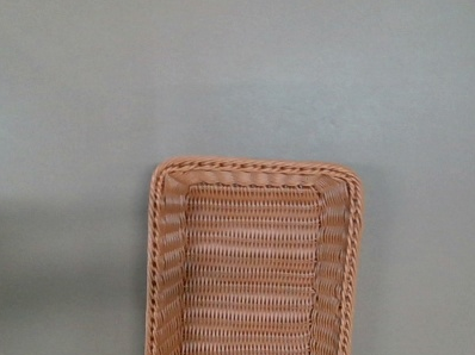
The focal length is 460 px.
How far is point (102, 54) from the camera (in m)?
0.565
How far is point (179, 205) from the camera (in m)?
0.570
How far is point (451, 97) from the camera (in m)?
0.576
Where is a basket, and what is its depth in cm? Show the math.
Position in the image: (253, 238)
Edges: (148, 294), (352, 304)
Size in the image = √((352 - 148)² + (304 - 294)²) = 204 px
Actual size ≈ 24.0 cm
Depth = focal length × actual size / size in the image = 460 × 24.0 / 204 = 54.1 cm
